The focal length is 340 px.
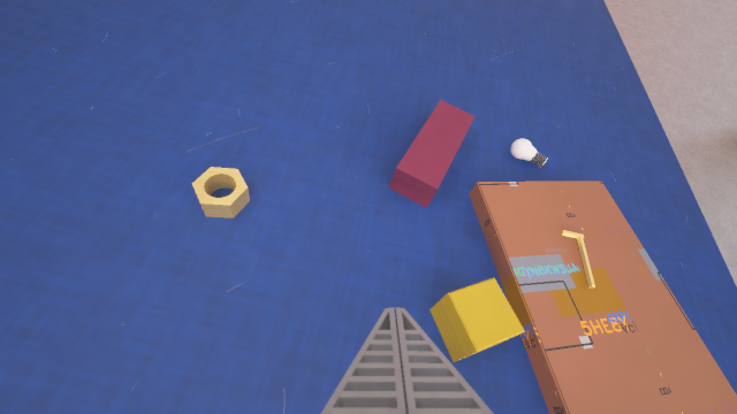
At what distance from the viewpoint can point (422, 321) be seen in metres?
0.232

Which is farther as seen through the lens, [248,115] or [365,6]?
[365,6]

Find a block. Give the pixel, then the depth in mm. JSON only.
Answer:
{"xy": [431, 153], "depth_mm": 284}

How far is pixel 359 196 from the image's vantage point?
0.917ft

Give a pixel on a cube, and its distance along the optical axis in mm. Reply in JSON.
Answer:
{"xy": [475, 319], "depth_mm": 202}

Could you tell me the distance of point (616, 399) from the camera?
0.209 meters

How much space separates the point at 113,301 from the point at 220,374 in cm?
7.8

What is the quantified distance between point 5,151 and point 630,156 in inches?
21.98

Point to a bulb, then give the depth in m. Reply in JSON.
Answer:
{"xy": [527, 152], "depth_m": 0.325}

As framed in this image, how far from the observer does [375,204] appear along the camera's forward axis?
10.94 inches

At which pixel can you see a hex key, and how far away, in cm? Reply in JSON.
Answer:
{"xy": [583, 255], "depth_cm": 26.1}

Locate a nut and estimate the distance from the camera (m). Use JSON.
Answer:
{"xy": [217, 183], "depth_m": 0.253}

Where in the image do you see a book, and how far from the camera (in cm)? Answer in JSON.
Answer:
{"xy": [605, 324], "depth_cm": 23.6}

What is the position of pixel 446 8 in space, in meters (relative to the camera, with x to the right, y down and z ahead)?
(0.110, -0.281, 0.487)

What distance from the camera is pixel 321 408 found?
0.635 ft

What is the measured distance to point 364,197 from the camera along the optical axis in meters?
0.280

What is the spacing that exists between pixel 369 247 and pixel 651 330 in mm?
205

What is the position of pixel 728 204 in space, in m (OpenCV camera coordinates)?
(1.522, -0.012, 1.457)

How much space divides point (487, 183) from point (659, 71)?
2.482 metres

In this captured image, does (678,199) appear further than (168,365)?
Yes

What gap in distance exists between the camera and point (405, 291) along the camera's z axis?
24.1cm

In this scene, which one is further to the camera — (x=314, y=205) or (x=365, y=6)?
(x=365, y=6)

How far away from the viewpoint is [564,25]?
20.77 inches
